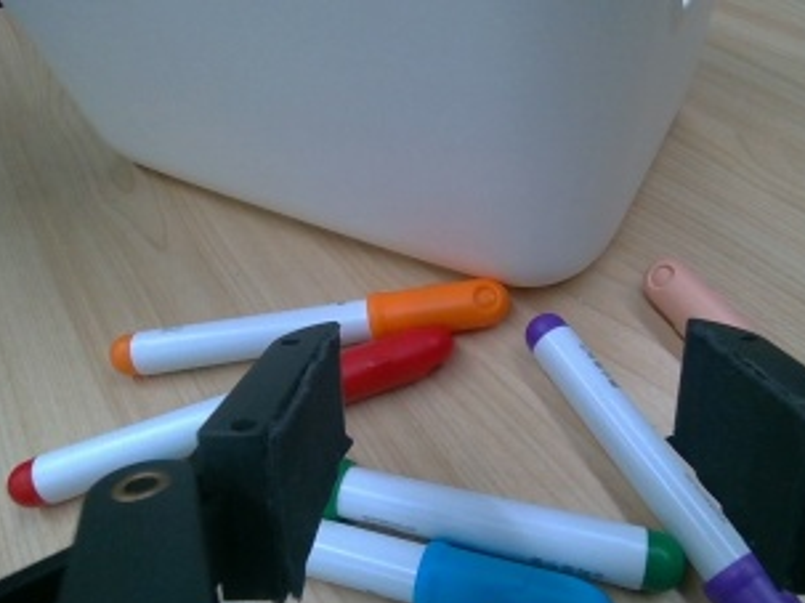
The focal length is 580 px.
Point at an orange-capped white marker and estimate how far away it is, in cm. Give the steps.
Location: (684, 298)
Endpoints: (674, 325), (710, 289)
Apparent span = √((710 - 674)² + (325 - 289)²) = 51 px
Physical span ≈ 1.6 cm
Distance from the camera = focal length × physical span / apparent span = 580 × 1.6 / 51 = 18.2 cm
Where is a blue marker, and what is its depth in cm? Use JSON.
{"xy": [468, 588], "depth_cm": 13.8}
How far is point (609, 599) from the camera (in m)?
0.136
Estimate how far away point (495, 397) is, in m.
0.185
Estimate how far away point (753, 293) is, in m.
0.202
